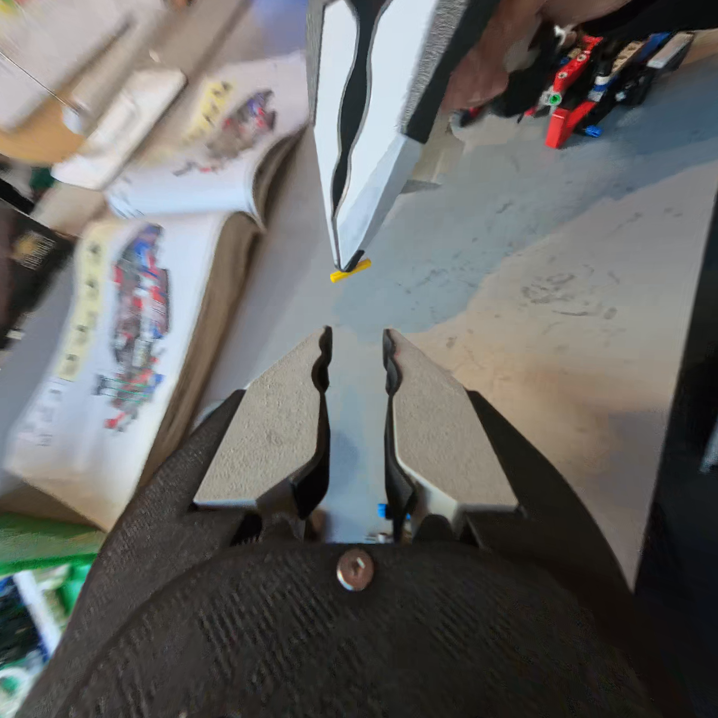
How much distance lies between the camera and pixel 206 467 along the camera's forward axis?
0.231 feet

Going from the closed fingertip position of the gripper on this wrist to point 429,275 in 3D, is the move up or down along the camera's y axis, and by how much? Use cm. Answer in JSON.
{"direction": "up", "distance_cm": 4.3}

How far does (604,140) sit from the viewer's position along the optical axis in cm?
20.0

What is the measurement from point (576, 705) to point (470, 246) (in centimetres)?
21.3

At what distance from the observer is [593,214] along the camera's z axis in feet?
0.613

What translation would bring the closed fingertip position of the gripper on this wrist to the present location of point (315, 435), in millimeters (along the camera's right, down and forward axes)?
(-11, 35, -73)

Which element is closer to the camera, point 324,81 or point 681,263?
point 324,81

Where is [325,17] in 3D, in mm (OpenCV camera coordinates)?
(-14, -145, 128)

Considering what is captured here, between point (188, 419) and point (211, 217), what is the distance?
16.2 centimetres

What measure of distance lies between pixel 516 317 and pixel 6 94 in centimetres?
52.4

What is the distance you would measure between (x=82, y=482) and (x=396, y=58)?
13.28 inches

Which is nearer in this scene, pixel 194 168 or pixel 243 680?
pixel 243 680

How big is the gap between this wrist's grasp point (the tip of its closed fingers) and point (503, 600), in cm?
12.0

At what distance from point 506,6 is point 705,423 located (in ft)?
0.686

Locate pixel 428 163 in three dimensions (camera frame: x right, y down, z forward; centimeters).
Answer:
(3.3, -9.2, 14.2)

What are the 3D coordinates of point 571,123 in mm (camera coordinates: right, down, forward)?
(139, -154, 198)

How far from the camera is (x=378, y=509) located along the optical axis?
166mm

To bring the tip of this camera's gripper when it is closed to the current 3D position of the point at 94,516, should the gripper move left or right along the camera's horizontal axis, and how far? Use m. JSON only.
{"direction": "left", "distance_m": 0.197}

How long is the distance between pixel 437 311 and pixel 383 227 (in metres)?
0.087

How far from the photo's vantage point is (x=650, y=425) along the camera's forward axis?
14.3 cm

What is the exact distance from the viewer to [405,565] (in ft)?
0.165

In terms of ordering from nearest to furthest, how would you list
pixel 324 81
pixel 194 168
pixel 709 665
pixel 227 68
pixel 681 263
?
pixel 324 81, pixel 681 263, pixel 709 665, pixel 194 168, pixel 227 68

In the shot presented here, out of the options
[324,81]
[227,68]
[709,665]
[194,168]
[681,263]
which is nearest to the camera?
[324,81]

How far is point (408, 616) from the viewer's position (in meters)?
0.045

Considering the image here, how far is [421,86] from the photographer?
0.101 m

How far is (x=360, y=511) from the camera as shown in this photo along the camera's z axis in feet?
0.565

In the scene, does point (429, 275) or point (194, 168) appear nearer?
point (429, 275)
